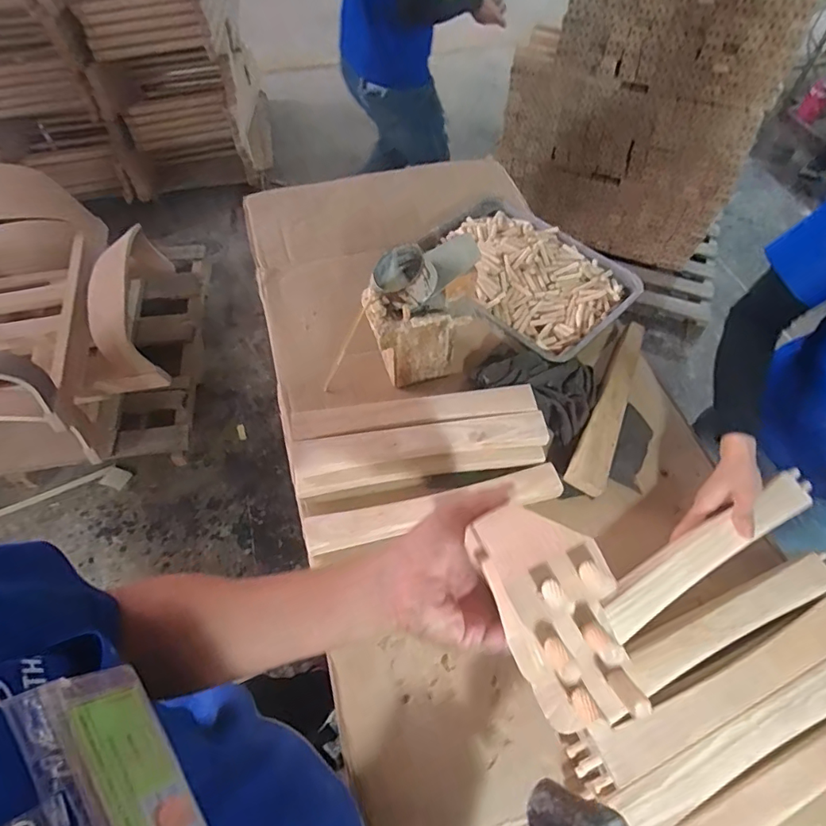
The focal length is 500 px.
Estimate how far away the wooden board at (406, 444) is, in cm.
74.0
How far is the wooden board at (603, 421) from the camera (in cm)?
81.9
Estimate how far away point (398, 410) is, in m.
0.75
